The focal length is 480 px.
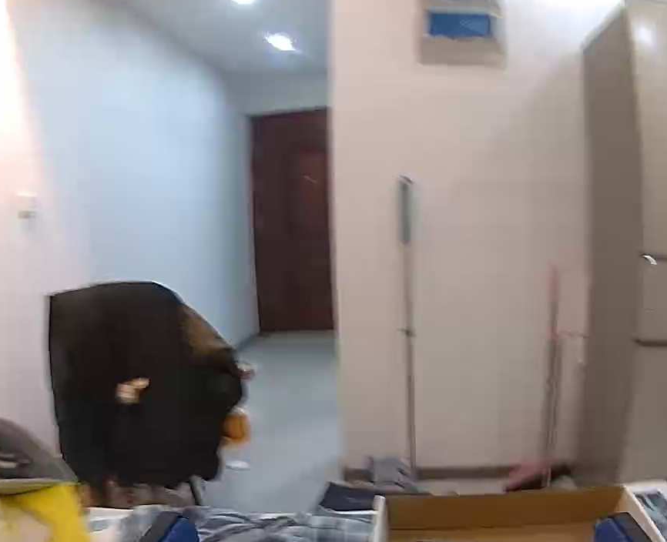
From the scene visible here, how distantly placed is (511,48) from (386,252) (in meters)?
0.923

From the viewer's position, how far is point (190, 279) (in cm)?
328.3

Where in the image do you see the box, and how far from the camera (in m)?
(499, 513), 0.365 m

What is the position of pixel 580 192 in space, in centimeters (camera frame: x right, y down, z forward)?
(87.8, -32.8, 155.4)

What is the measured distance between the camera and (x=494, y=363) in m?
1.643

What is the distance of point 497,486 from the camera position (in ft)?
5.249

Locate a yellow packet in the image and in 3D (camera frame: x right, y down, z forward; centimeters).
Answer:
(56,536), at (-27.3, 22.6, 33.8)

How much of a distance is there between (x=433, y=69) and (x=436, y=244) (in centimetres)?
66.6

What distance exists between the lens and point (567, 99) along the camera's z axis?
5.054 ft

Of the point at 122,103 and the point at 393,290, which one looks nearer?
the point at 393,290

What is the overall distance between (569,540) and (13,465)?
0.593 metres

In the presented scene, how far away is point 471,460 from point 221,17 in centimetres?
295.6

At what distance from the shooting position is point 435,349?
5.519ft

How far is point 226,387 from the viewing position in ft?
4.594

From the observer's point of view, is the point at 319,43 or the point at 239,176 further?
the point at 239,176

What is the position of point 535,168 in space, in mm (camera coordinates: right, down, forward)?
(708, -401, 1584)

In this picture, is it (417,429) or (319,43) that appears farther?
(319,43)

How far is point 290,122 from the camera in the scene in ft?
14.338

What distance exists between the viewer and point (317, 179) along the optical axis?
4341mm
